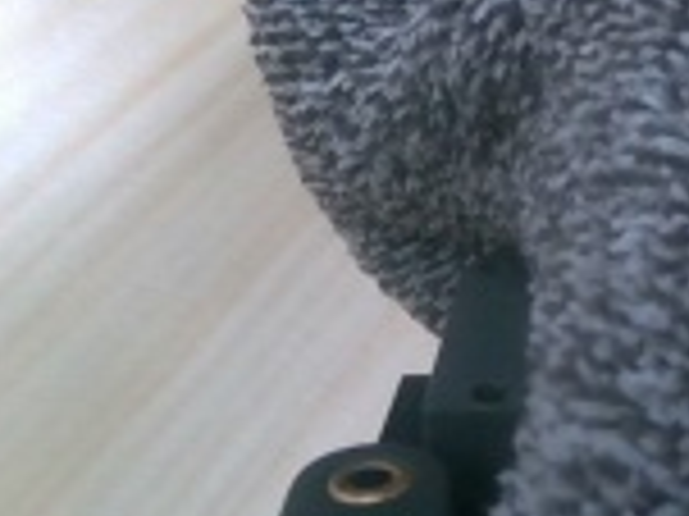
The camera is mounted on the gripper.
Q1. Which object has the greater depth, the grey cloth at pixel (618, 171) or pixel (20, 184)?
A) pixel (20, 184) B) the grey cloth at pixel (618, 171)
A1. A

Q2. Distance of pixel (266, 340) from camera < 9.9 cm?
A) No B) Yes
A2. A

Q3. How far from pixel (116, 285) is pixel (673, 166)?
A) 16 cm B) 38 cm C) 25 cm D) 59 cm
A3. A

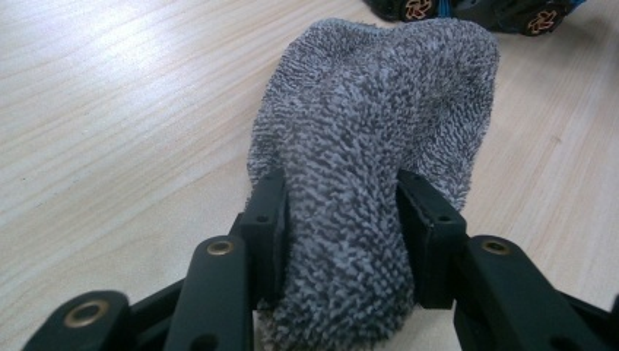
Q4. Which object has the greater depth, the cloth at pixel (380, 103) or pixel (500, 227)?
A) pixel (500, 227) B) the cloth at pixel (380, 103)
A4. A

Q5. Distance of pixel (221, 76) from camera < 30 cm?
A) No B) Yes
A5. B

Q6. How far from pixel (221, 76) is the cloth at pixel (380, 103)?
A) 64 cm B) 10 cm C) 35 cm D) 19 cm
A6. B

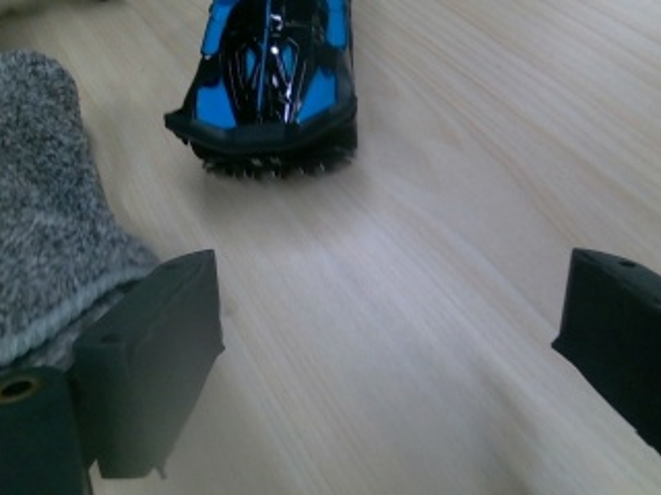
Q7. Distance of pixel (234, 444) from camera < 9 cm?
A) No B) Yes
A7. A

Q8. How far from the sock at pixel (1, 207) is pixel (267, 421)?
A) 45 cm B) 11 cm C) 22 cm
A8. B

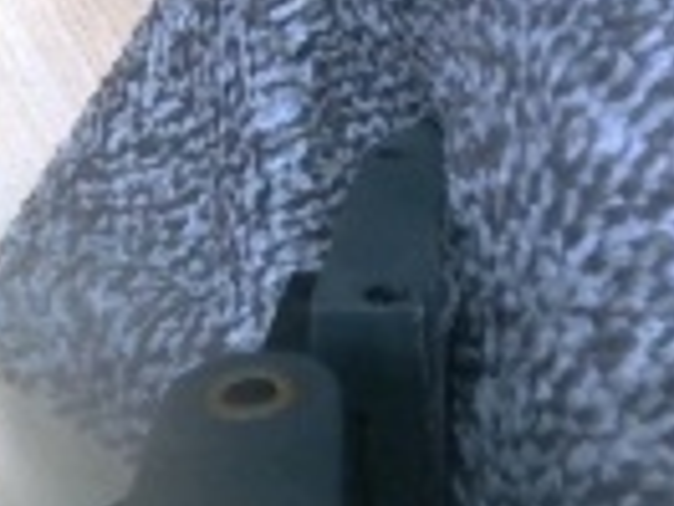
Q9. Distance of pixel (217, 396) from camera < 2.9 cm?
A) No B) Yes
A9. A

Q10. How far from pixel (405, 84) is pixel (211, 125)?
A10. 2 cm.

